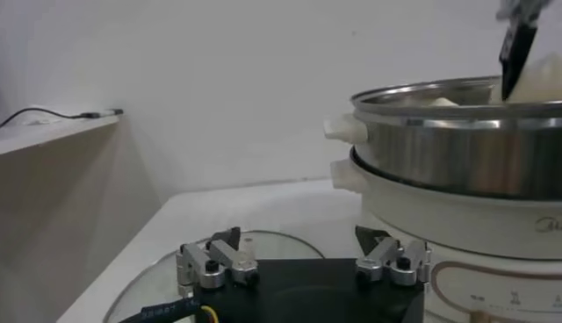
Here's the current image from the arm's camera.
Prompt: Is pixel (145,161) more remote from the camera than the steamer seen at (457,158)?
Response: Yes.

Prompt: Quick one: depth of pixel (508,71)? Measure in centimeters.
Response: 24.1

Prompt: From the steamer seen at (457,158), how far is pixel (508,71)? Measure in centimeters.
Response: 9.0

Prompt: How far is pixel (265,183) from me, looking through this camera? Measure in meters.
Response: 0.721

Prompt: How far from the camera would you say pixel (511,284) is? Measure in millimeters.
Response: 242

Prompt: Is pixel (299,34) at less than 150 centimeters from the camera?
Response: Yes.

